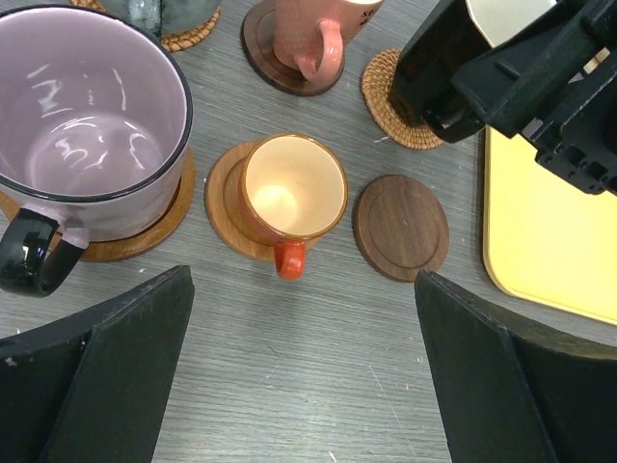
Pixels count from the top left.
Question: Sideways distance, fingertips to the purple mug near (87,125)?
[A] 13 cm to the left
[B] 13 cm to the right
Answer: [A] 13 cm to the left

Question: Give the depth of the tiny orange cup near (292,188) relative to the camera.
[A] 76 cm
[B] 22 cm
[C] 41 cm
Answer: [B] 22 cm

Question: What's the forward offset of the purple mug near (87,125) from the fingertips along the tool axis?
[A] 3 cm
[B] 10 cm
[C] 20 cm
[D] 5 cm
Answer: [B] 10 cm

